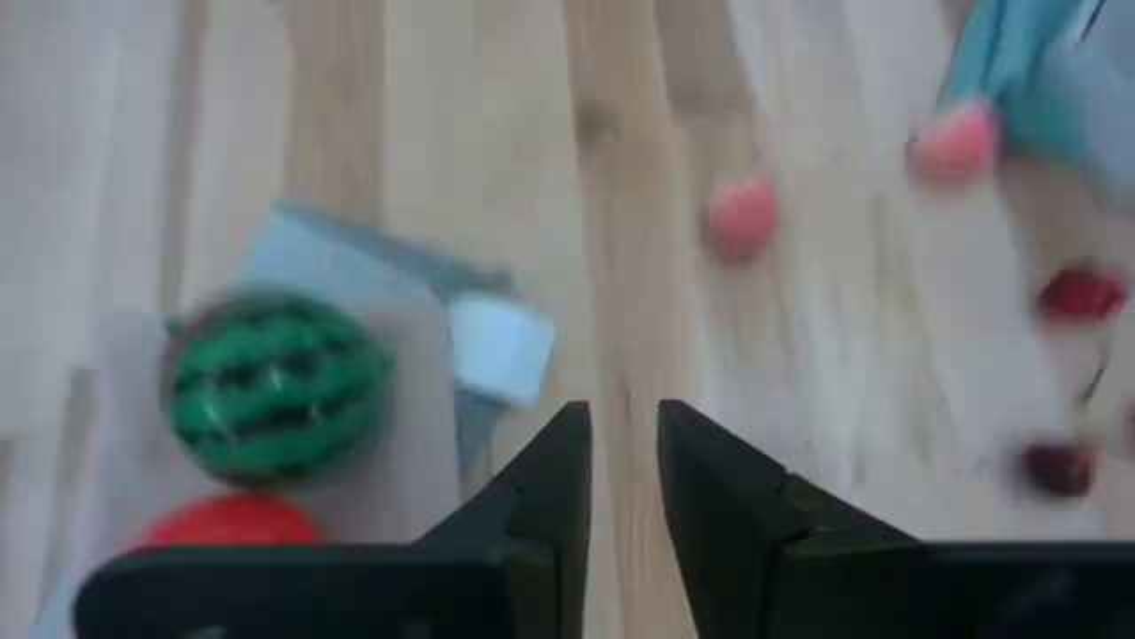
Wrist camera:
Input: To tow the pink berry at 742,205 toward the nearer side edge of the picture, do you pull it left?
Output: no
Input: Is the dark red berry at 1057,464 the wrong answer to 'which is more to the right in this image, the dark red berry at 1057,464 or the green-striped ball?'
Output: no
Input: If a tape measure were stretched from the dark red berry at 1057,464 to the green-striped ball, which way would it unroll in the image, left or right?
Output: left
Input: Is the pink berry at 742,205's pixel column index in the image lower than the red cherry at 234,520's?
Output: no
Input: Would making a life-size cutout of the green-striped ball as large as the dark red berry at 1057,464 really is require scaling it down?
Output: yes
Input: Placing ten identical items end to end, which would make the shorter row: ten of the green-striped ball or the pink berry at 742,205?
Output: the pink berry
